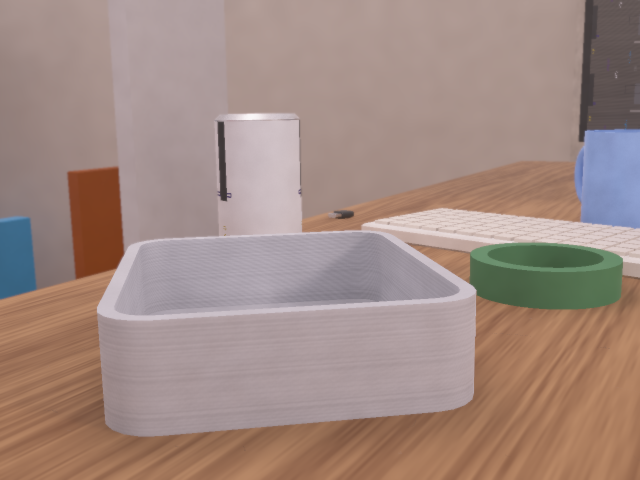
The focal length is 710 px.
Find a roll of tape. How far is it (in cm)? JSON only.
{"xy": [546, 281], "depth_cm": 44.2}
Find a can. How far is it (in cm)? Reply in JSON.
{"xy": [258, 173], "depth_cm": 53.0}
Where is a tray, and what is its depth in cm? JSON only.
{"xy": [285, 344], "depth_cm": 28.2}
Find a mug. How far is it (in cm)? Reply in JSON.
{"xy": [609, 178], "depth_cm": 65.4}
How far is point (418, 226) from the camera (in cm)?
66.3
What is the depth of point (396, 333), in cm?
28.9
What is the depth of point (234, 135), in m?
0.528
